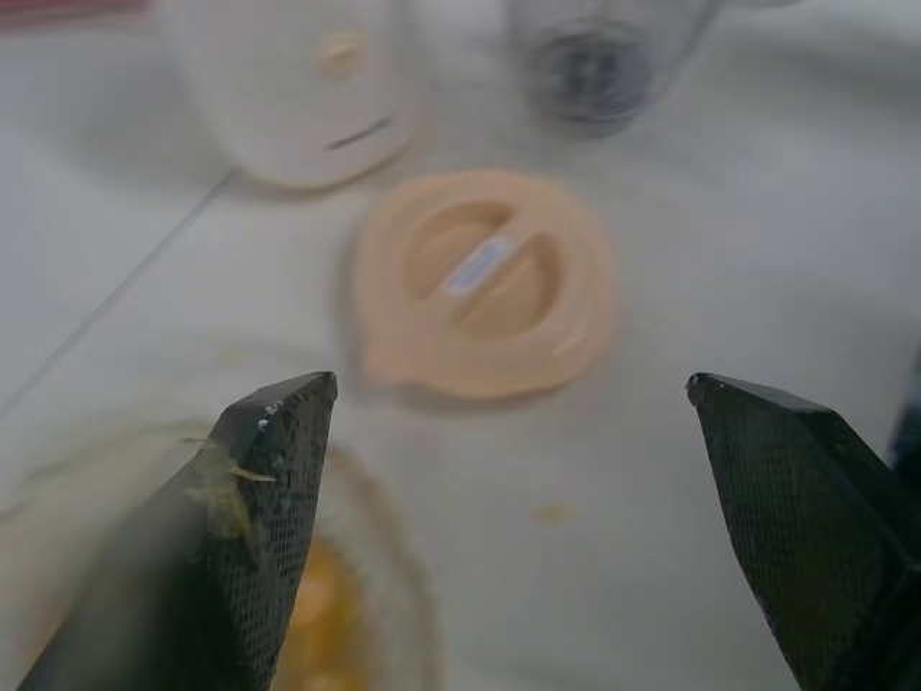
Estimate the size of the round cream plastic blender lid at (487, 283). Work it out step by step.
Actual size ≈ 13.0 cm
Edge pixels: (354, 283), (615, 283)
Apparent size = 615 - 354 = 261 px
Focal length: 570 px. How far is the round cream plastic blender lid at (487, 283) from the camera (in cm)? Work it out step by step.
Distance = focal length * actual size / apparent size = 570 * 13.0 / 261 = 28.4 cm
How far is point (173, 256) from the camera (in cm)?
31.5
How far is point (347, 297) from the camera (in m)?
0.30
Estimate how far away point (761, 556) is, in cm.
7.7
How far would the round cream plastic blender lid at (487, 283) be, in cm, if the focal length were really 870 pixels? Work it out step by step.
Distance = focal length * actual size / apparent size = 870 * 13.0 / 261 = 43.3 cm
